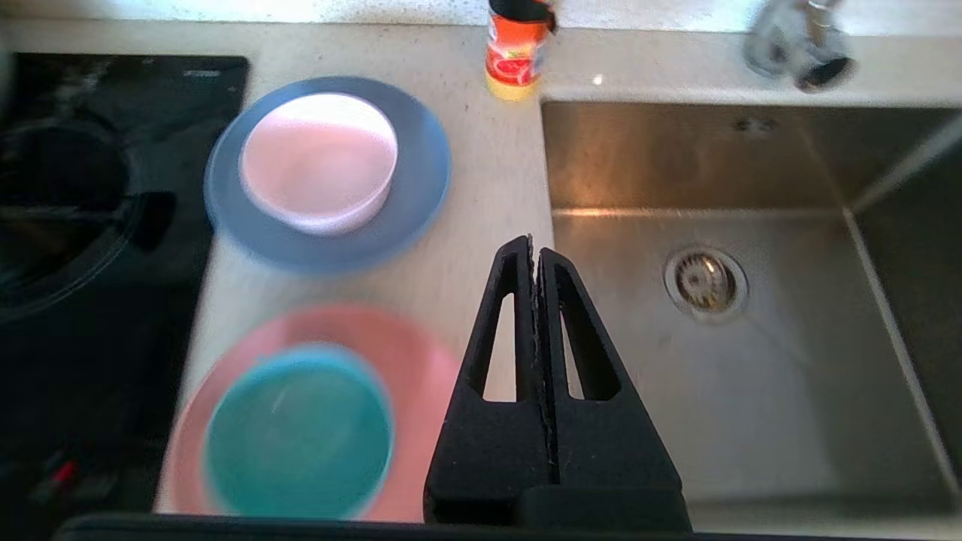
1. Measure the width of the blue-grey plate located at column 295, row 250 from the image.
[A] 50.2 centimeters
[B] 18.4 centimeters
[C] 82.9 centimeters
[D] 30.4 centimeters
B
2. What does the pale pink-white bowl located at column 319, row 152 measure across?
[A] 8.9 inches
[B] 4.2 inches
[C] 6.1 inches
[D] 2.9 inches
B
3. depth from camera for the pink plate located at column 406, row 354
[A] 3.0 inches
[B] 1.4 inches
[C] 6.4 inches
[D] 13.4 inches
D
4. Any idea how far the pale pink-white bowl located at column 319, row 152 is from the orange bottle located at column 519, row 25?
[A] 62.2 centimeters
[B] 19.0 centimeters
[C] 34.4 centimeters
B
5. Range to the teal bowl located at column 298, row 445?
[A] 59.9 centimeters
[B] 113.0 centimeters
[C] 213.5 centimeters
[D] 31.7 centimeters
D
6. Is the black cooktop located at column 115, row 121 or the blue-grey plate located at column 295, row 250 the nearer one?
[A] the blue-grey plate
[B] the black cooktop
A
